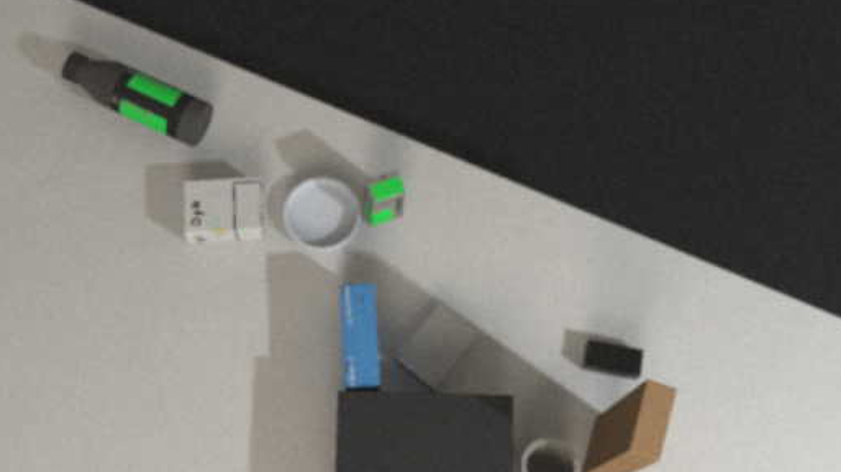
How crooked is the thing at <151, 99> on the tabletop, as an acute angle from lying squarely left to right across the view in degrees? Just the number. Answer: 25
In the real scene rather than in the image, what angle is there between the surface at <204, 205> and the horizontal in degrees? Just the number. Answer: 0
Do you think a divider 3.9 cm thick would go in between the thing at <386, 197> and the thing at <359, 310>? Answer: Yes
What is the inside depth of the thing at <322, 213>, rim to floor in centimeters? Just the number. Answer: 1.2
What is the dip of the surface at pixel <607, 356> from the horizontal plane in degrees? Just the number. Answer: 0
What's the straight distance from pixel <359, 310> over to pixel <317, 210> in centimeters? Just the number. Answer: 13.2
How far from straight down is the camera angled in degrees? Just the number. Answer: 18
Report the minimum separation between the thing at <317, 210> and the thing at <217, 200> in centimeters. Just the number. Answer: 2.0
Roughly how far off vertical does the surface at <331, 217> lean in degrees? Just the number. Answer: 90
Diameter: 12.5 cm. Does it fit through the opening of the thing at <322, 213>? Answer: No
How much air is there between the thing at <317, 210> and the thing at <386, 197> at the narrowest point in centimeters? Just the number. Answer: 0.5
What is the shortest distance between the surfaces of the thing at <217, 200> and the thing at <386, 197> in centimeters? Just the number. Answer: 9.8
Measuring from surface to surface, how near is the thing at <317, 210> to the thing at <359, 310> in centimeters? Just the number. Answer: 4.8
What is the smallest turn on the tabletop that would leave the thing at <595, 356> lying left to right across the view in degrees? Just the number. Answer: 11
